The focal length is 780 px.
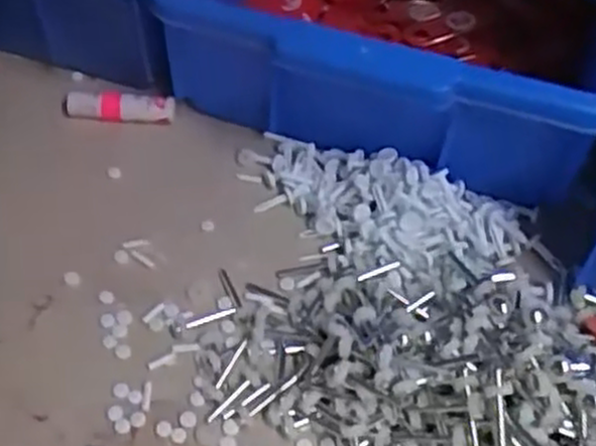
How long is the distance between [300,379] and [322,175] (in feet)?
0.41

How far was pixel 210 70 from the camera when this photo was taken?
1.438ft

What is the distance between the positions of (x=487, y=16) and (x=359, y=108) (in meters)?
0.16

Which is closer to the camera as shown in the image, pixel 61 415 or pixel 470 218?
pixel 61 415

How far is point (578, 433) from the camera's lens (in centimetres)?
33.8

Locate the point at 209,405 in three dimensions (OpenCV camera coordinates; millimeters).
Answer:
(-44, 87, 374)

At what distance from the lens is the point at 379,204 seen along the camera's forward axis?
428 mm

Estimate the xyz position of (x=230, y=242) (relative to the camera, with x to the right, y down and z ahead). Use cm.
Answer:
(-3.9, 1.0, 43.3)

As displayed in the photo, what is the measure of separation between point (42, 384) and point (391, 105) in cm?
22.2

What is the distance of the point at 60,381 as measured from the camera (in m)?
0.38

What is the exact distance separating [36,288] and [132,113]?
5.02 inches

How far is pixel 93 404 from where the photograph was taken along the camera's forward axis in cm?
37.3

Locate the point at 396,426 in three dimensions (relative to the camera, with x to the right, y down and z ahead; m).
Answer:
(0.043, 0.091, 0.359)

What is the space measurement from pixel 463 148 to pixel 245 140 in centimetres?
13.5

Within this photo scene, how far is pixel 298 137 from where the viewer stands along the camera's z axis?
468 millimetres

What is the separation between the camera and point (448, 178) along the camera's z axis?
434mm

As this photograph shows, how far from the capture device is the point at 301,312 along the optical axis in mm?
399

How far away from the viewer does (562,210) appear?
17.18 inches

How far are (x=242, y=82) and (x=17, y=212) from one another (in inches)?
5.88
